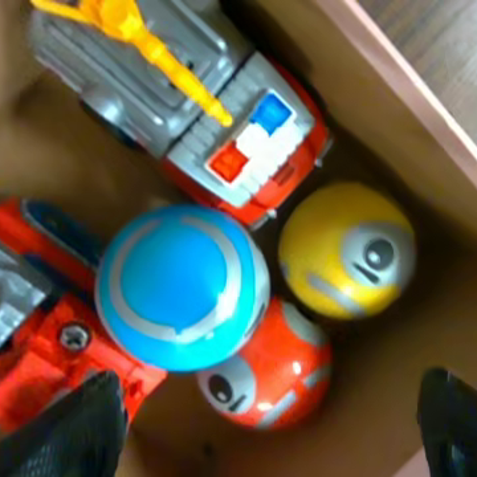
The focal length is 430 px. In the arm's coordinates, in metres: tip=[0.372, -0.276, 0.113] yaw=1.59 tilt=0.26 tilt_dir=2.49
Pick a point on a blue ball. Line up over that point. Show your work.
Blue ball: at (182, 296)
Going straight down, the gripper lands at: (250, 309)
Error right in the picture ~ -0.021 m
Error up in the picture ~ 0.007 m
Picture right, in the arm's axes = (cos(yaw), sin(yaw)) = (cos(1.59), sin(1.59)) = (-0.019, 1.000)
Picture up, in the arm's axes = (-sin(yaw), cos(yaw)) = (-1.000, -0.019)
Move = error right * picture right + error up * picture up = -0.021 * (-0.019, 1.000) + 0.007 * (-1.000, -0.019) = (-0.007, -0.021) m
New position = tip + move = (0.372, -0.276) + (-0.007, -0.021) = (0.365, -0.297) m
Distance to move = sqrt((-0.007)**2 + (-0.021)**2) = 0.022 m
Lined up before the move (within 0.02 m)? 0.022 >= 0.02, so no
